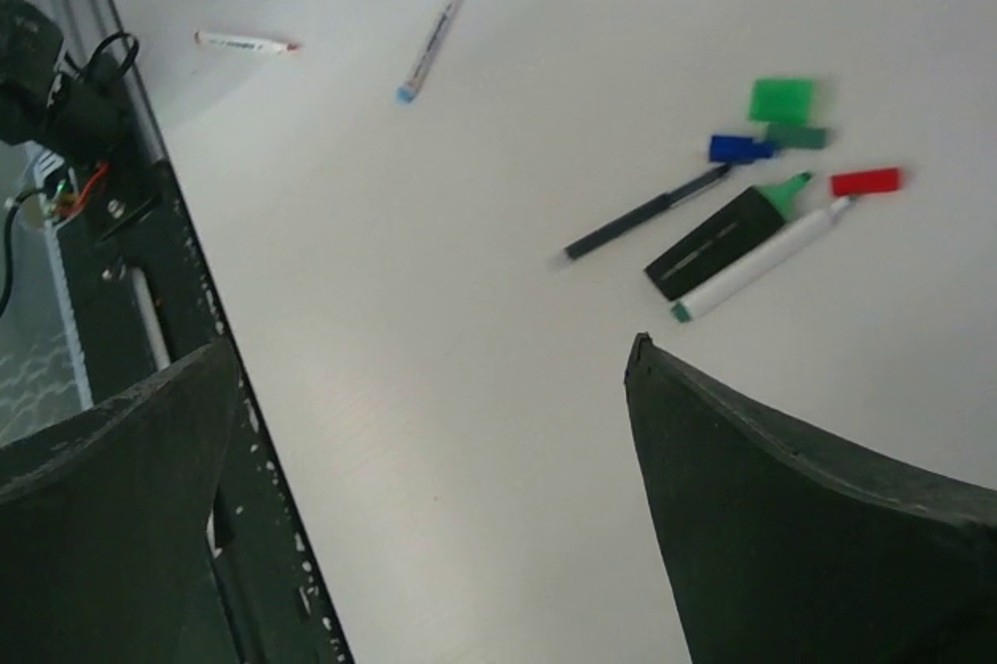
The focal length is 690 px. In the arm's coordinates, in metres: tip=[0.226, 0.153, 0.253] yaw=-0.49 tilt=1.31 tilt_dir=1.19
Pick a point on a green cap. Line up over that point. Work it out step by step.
Green cap: pixel (776, 193)
Going straight down, the gripper lands at: (600, 481)
Gap right in the picture ≈ 0.107 m
Gap up in the picture ≈ 0.141 m
Picture right, in the arm's axes = (cos(yaw), sin(yaw)) = (cos(-0.49), sin(-0.49)) = (0.882, -0.471)
Picture up, in the arm's axes = (-sin(yaw), cos(yaw)) = (0.471, 0.882)
Move = gap right × picture right + gap up × picture up = 0.107 × (0.882, -0.471) + 0.141 × (0.471, 0.882) = (0.161, 0.074) m
Target = tip + move = (0.226, 0.153) + (0.161, 0.074) = (0.387, 0.227) m
Length of the move = √(0.161² + 0.074²) = 0.177 m
Lined up before moving (within 0.02 m)? 0.177 ≥ 0.02, so no
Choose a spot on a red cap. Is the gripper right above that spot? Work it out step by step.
Red cap: pixel (870, 182)
Going straight down, the gripper lands at: (600, 481)
Gap right in the picture ≈ 0.152 m
Gap up in the picture ≈ 0.140 m
Picture right, in the arm's axes = (cos(yaw), sin(yaw)) = (cos(-0.49), sin(-0.49)) = (0.882, -0.471)
Picture up, in the arm's axes = (-sin(yaw), cos(yaw)) = (0.471, 0.882)
Move = gap right × picture right + gap up × picture up = 0.152 × (0.882, -0.471) + 0.140 × (0.471, 0.882) = (0.200, 0.052) m
Target = tip + move = (0.226, 0.153) + (0.200, 0.052) = (0.426, 0.205) m
Length of the move = √(0.200² + 0.052²) = 0.207 m
Lined up (within 0.02 m)? 0.207 ≥ 0.02, so no
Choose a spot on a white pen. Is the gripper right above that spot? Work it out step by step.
White pen: pixel (817, 222)
Going straight down, the gripper lands at: (600, 481)
Gap right in the picture ≈ 0.124 m
Gap up in the picture ≈ 0.122 m
Picture right, in the arm's axes = (cos(yaw), sin(yaw)) = (cos(-0.49), sin(-0.49)) = (0.882, -0.471)
Picture up, in the arm's axes = (-sin(yaw), cos(yaw)) = (0.471, 0.882)
Move = gap right × picture right + gap up × picture up = 0.124 × (0.882, -0.471) + 0.122 × (0.471, 0.882) = (0.167, 0.049) m
Target = tip + move = (0.226, 0.153) + (0.167, 0.049) = (0.393, 0.202) m
Length of the move = √(0.167² + 0.049²) = 0.174 m
Lined up (within 0.02 m)? 0.174 ≥ 0.02, so no
